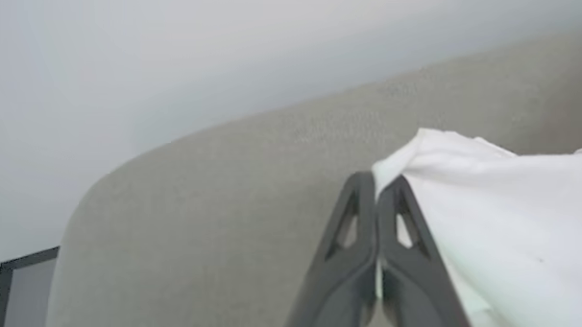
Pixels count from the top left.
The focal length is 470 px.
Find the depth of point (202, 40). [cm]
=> 55 centimeters
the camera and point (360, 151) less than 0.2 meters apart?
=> No
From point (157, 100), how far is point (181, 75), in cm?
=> 6 centimeters
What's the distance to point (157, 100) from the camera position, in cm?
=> 63 centimeters
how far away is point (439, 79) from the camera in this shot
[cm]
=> 40 centimeters
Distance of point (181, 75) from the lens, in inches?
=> 24 inches
